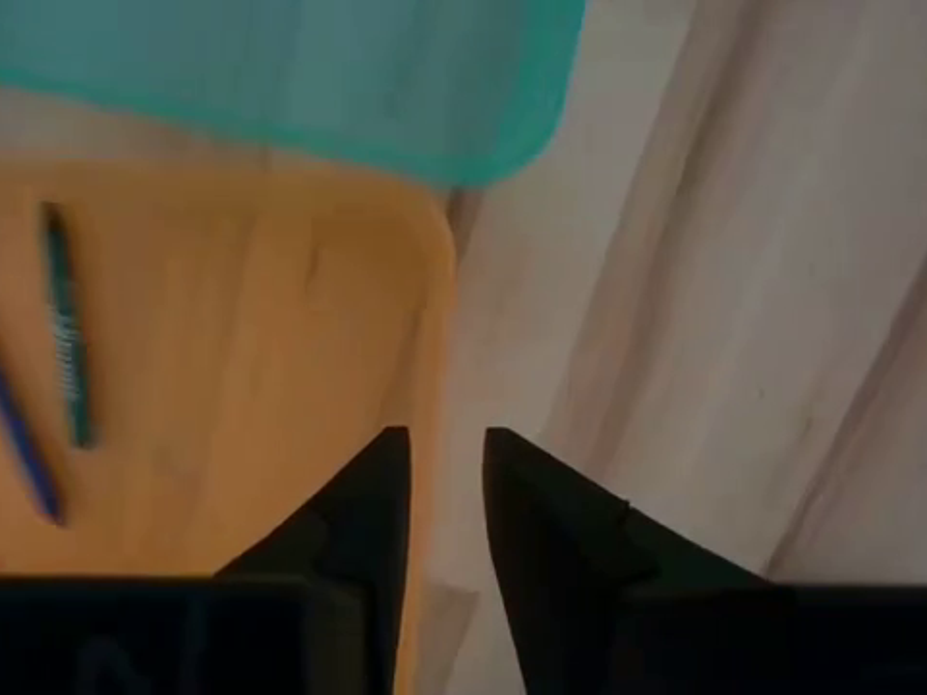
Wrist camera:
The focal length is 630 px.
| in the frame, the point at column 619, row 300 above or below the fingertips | Above. |
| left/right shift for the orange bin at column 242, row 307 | 0.06 m to the left. |
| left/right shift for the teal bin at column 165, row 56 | 0.08 m to the left. |
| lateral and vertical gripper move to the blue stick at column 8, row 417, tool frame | 0.15 m to the left / 0.04 m down. |
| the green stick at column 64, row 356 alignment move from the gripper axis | 0.13 m to the left / 0.02 m down. |
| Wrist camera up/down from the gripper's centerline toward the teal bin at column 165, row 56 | Up. |
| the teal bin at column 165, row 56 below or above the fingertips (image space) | Above. |
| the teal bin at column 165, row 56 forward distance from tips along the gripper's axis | 0.12 m. |
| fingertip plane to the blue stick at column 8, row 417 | 0.11 m. |
